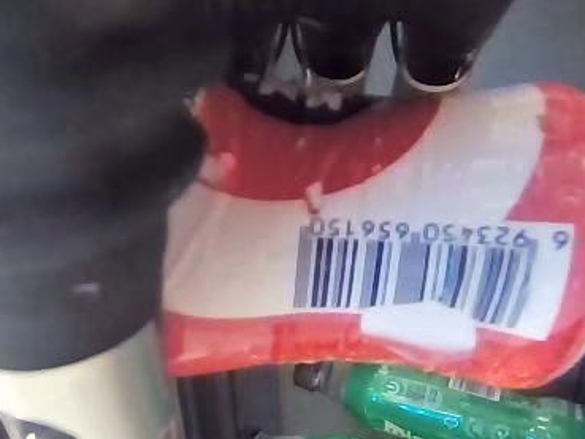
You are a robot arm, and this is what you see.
From the camera, how far is the gum tub at column 395, row 255? Reply in plain English.
Answer:
I'd say 0.087 metres.
